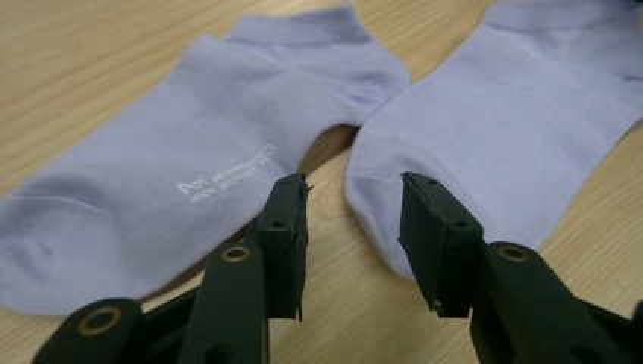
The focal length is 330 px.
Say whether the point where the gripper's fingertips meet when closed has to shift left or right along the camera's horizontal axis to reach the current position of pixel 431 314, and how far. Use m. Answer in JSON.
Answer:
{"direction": "right", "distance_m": 0.029}

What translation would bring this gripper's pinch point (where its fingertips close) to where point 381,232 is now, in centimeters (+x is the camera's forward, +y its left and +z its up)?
(0.3, -1.1, -1.1)

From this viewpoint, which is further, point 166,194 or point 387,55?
point 387,55

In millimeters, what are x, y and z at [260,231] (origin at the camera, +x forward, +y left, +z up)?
(74, 13, -11)

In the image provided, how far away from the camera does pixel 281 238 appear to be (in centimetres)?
7.3

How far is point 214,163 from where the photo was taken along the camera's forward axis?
0.134 m

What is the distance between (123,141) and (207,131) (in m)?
0.035

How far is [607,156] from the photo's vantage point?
0.476ft

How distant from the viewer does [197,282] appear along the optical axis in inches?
4.70

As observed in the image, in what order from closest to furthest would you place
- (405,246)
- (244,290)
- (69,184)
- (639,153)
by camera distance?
(244,290) → (405,246) → (69,184) → (639,153)

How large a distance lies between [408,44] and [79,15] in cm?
17.6

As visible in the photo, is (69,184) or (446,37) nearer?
(69,184)

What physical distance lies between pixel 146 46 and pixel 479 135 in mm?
168

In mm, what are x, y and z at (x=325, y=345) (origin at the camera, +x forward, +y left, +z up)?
(112, -2, -56)

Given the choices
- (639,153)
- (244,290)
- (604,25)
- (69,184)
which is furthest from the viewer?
(604,25)

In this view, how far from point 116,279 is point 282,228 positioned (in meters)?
0.078

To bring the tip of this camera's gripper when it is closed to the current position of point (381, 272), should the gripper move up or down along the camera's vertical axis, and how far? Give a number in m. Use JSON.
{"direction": "down", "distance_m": 0.027}

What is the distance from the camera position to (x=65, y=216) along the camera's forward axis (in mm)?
119

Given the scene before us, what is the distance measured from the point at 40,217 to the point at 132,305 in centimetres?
9.1

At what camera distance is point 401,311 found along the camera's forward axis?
11.7 cm

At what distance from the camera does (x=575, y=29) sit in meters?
0.173

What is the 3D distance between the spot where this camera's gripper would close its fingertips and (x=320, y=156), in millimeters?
36

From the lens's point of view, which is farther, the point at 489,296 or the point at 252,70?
the point at 252,70

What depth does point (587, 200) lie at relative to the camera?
136 millimetres

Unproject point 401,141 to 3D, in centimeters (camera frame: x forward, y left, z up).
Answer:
(12.9, -3.2, 1.6)

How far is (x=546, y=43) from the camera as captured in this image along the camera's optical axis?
6.66 inches

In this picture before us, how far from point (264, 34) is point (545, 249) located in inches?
6.18
